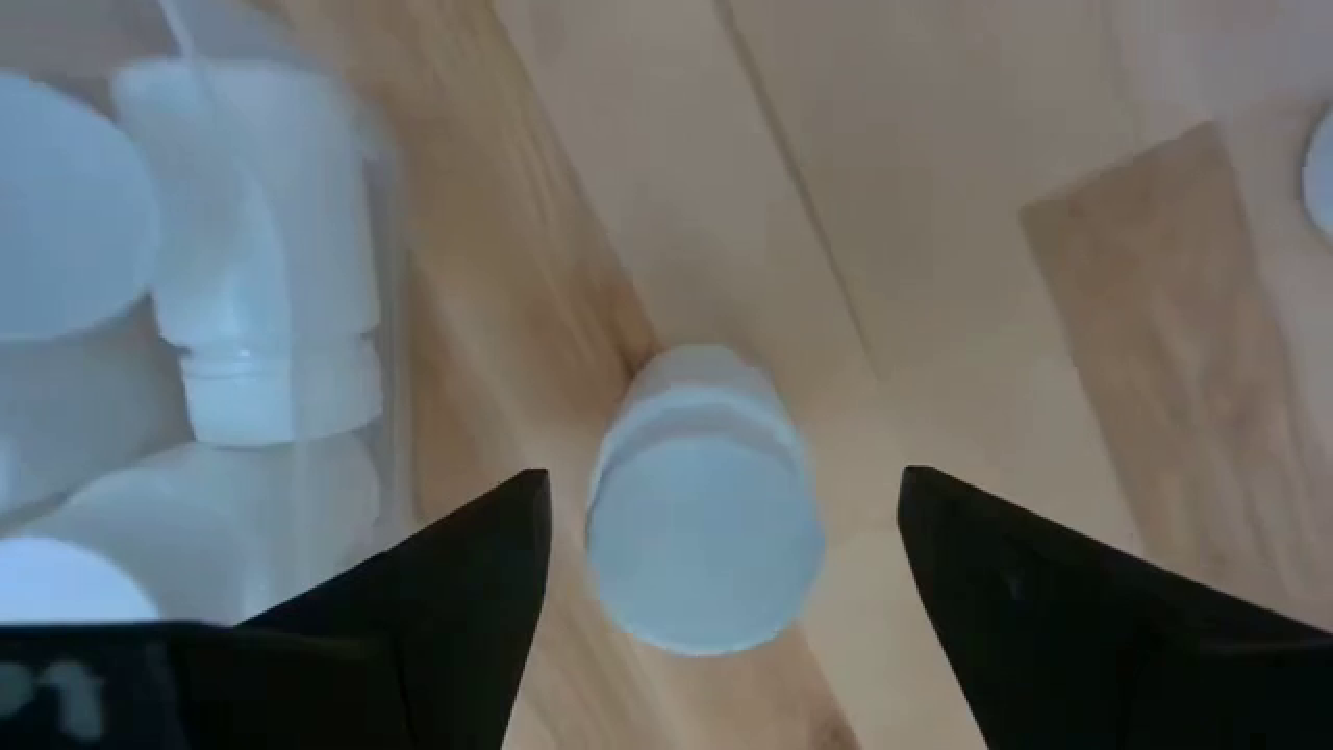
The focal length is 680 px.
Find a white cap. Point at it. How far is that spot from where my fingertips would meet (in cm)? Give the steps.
Where the fingertips would meet: pixel (734, 500), depth ≈ 11.0 cm
White cap: pixel (298, 394), depth ≈ 12.8 cm
Forward = object depth - fingertip depth = 12.8 - 11.0 = 1.8 cm
Right of the fingertips ≈ -8.1 cm
Down from the fingertips ≈ -1.7 cm
Distance = √(forward² + right² + down²) = √(1.8² + (-8.1)² + (-1.7)²) = 8.5 cm
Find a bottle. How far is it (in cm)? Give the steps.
Pixel: (238, 123)
Opposite edges: (226, 64), (292, 439)
Size in pixels = √((292 - 226)² + (439 - 64)²) = 381 px
Actual size ≈ 6.9 cm
Distance from the camera = focal length × actual size / size in pixels = 680 × 6.9 / 381 = 12.3 cm
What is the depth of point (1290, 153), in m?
0.149
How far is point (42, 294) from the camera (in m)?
0.096
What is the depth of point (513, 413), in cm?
17.0
